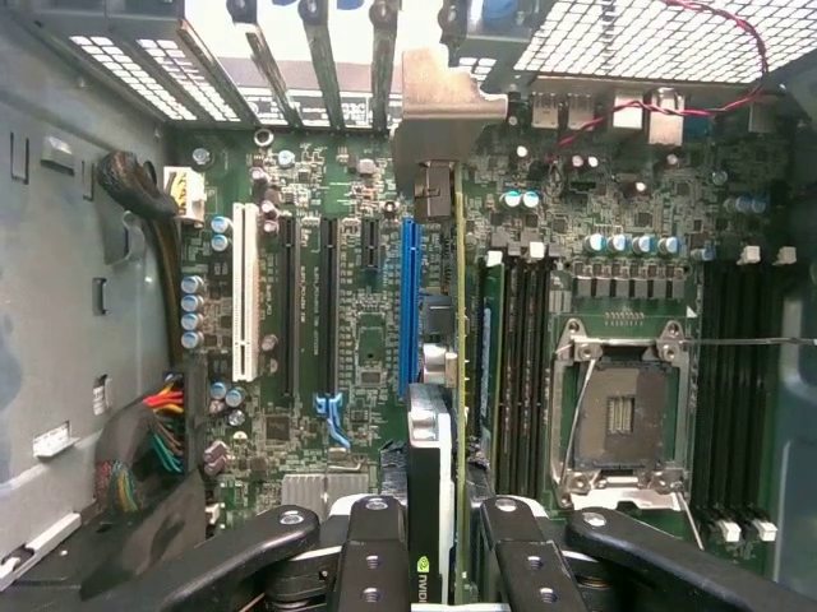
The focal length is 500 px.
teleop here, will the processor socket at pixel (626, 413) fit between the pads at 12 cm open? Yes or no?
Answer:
yes
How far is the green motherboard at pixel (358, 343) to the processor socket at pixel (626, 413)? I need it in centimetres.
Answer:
15.0 cm
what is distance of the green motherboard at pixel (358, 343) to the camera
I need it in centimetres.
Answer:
26.0 cm
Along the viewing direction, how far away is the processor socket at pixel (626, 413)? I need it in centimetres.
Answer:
27.2 cm
